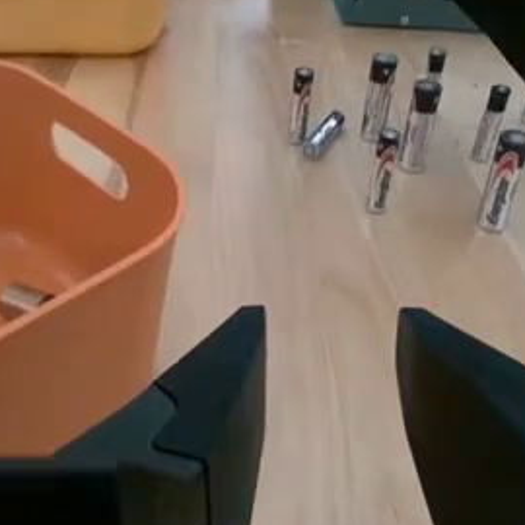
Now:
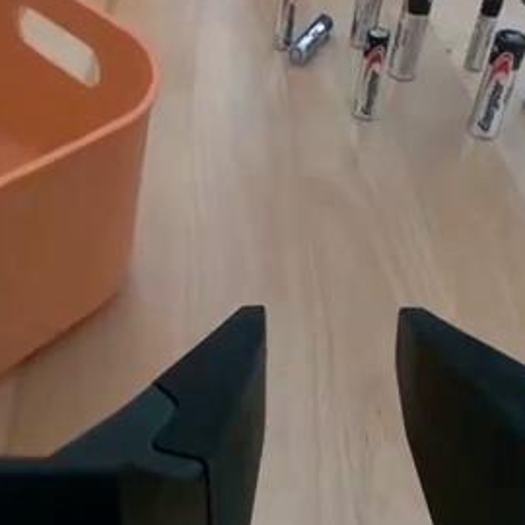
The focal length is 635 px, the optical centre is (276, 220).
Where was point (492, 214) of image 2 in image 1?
[503, 309]
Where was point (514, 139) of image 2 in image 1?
[521, 230]
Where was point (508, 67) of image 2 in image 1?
[513, 165]
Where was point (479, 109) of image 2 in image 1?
[487, 203]
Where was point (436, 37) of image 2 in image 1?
[444, 130]
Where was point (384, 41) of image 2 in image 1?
[395, 141]
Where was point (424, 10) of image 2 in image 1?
[431, 109]
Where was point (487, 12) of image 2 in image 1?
[493, 107]
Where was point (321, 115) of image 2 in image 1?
[335, 210]
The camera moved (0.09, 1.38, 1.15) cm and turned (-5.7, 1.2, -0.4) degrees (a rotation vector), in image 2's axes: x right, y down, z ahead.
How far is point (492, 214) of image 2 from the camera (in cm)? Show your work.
In image 1: (503, 309)
Lens distortion: small
With the camera's turn undone = (503, 309) rotated by (5.7, -1.2, 0.4) degrees = (486, 246)
Disparity in y = 246 - 214 = 32 px
Pixels from centre = 246 - 220 = 26 px
Depth = (focal length * move down - pixels from centre * move ahead) / disparity = (635 * 1.38 - 26 * 1.15) / 32 = (876.3 - 29.9) / 32 = 846.4 / 32 = 26.4 cm
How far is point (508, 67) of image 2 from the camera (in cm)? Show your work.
In image 1: (513, 165)
Lens distortion: small
With the camera's turn undone = (513, 165) rotated by (5.7, -1.2, 0.4) degrees = (502, 103)
Disparity in y = 103 - 67 = 36 px
Pixels from centre = 103 - 220 = -117 px
Depth = (focal length * move down - pixels from centre * move ahead) / disparity = (635 * 1.38 - (-117) * 1.15) / 36 = (876.3 - (-134.55)) / 36 = 1010.85 / 36 = 28.1 cm
